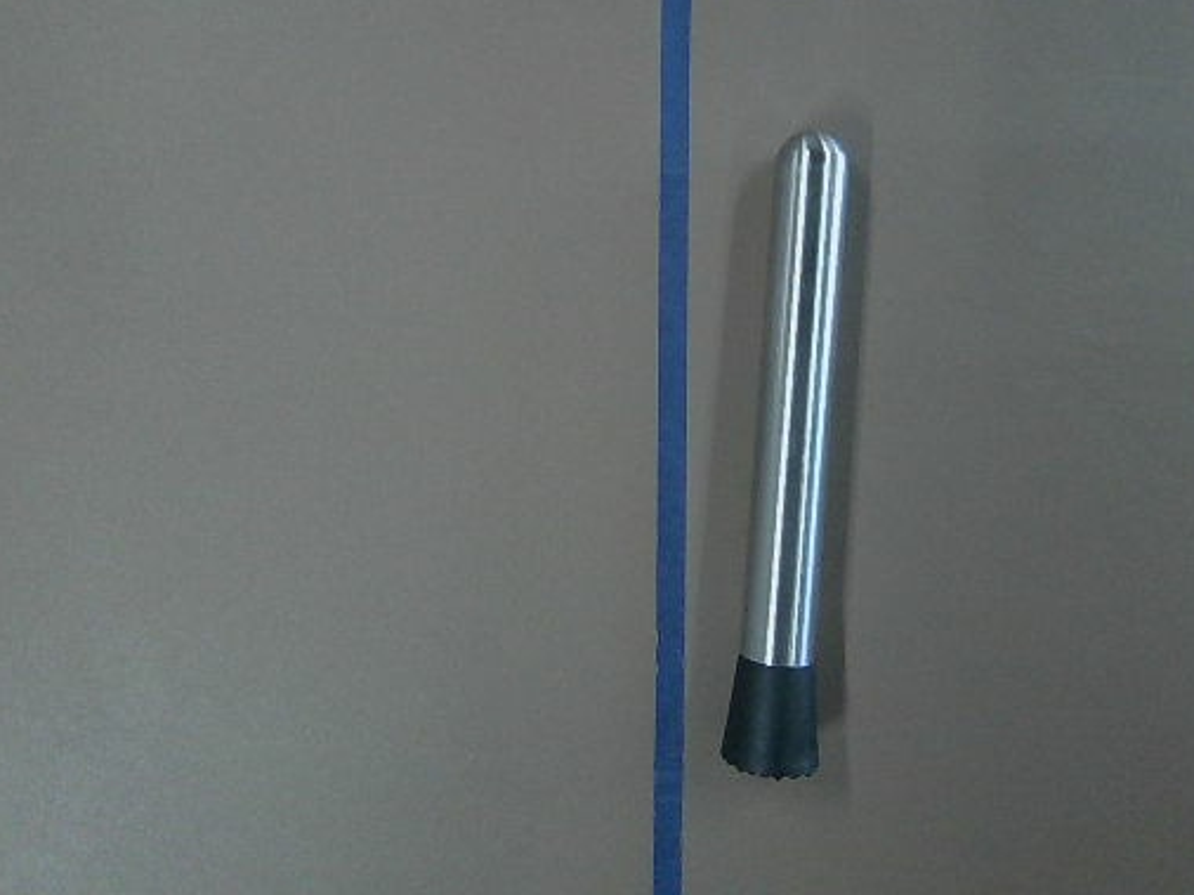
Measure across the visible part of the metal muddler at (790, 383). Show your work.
Actual size ≈ 20.8 cm
Opposite edges: (769, 775), (804, 136)
Size in pixels = √((804 - 769)² + (775 - 136)²) = 640 px
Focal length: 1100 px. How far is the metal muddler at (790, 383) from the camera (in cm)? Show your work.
Depth = focal length · actual size / size in pixels = 1100 · 20.8 / 640 = 35.8 cm
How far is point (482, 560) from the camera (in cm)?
37.4
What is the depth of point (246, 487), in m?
0.37
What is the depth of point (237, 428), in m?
0.37
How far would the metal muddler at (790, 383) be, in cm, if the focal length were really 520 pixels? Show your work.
Depth = focal length · actual size / size in pixels = 520 · 20.8 / 640 = 16.9 cm
